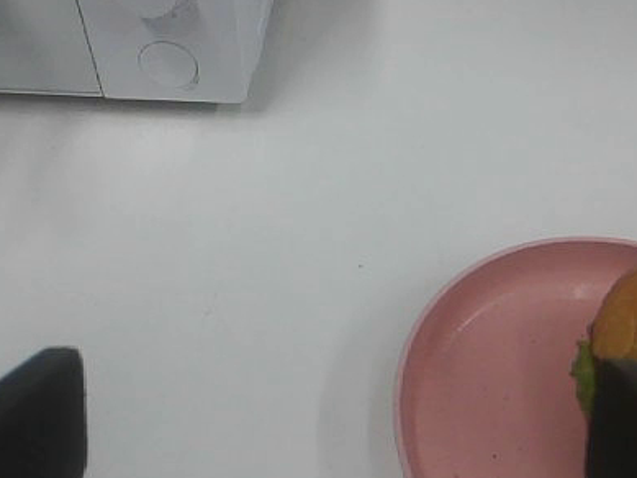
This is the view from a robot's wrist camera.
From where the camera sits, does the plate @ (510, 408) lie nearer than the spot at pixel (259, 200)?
yes

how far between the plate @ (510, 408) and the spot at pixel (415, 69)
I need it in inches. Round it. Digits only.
11

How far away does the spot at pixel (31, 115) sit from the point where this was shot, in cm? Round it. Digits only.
54

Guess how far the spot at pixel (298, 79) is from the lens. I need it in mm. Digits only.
561

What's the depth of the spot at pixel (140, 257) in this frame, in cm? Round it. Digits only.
46

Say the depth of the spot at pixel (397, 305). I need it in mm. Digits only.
433

